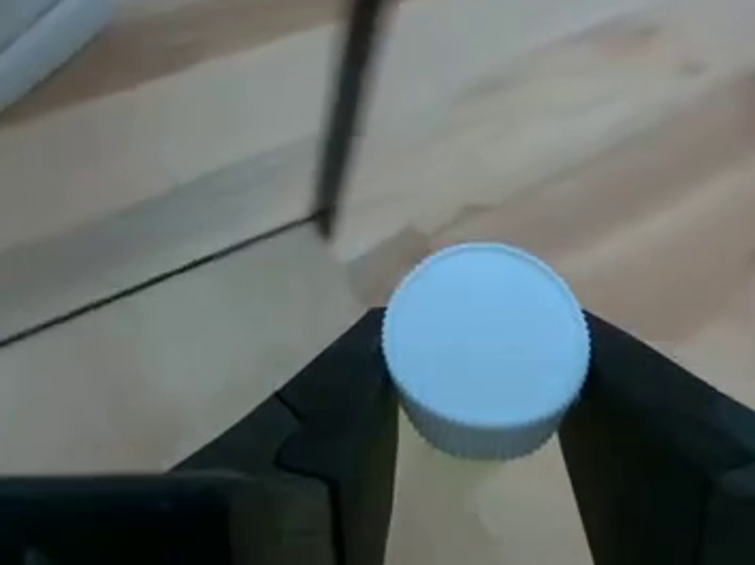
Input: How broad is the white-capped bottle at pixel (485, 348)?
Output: about 26 millimetres
